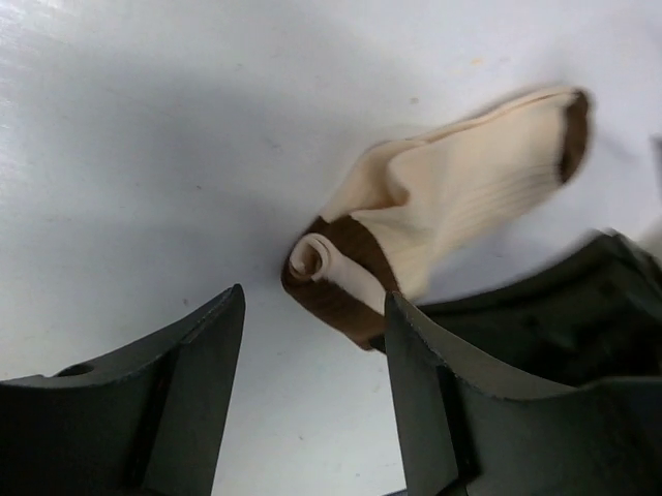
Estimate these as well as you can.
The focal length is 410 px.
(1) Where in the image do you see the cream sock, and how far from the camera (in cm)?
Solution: (444, 196), 21.4 cm
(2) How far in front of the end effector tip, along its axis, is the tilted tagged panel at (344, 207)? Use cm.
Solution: not found
